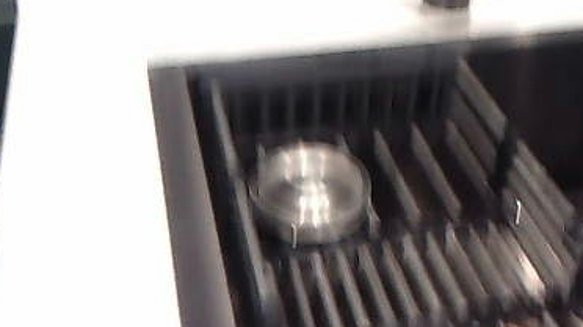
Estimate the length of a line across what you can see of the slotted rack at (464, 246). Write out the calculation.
Actual span ≈ 19.5 cm
Edges: (252, 289), (580, 221)
Span in the image = √((580 - 252)² + (289 - 221)²) = 335 px
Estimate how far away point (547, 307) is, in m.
0.448
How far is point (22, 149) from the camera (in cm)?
42.4
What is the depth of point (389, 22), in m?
0.604
